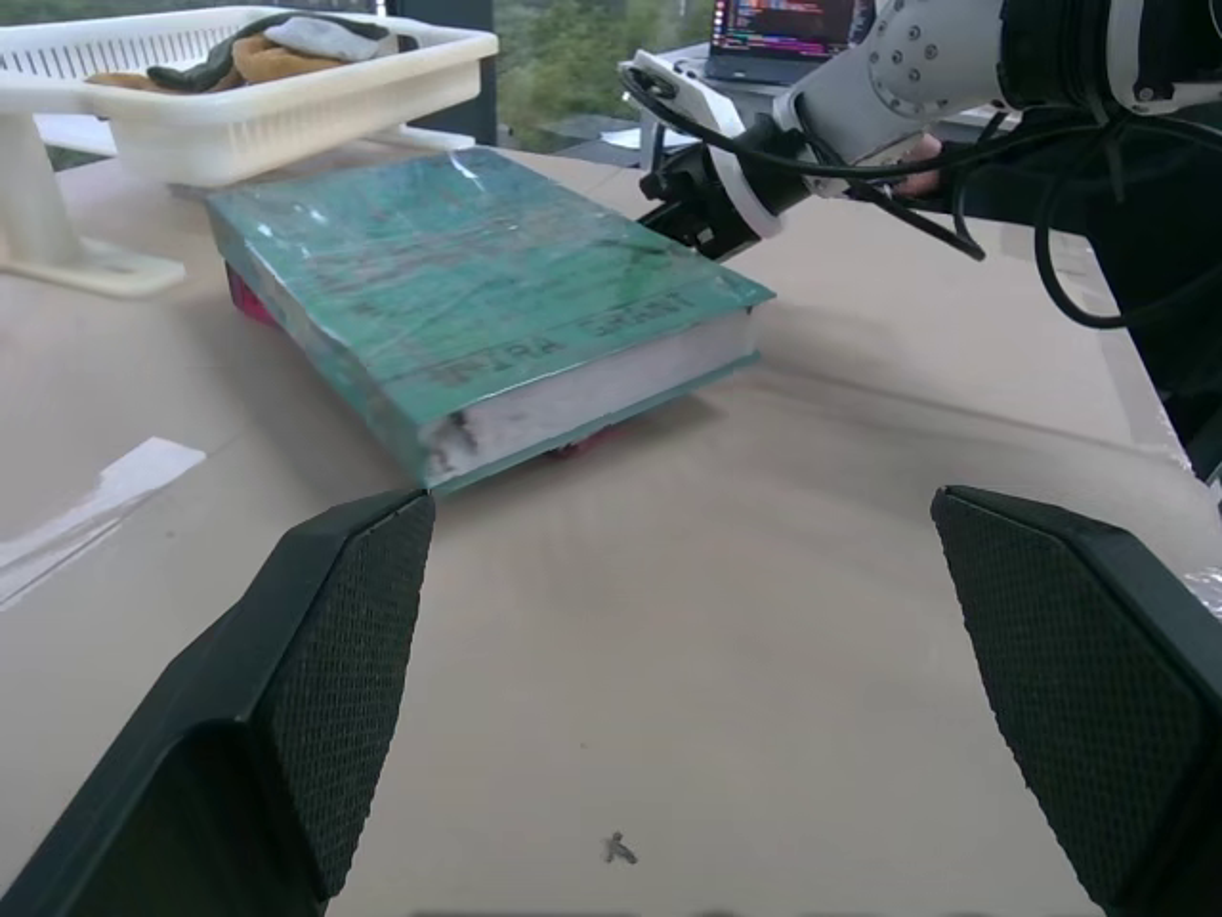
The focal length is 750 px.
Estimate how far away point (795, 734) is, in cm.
20.2
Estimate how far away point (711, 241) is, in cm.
39.0
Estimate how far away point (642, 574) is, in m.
0.249
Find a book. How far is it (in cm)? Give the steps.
Location: (493, 316)
Edges: (299, 344), (735, 275)
Apparent size = √((735 − 299)² + (344 − 275)²) = 441 px
Actual size ≈ 18.7 cm
Depth = focal length × actual size ÷ apparent size = 750 × 18.7 ÷ 441 = 31.8 cm
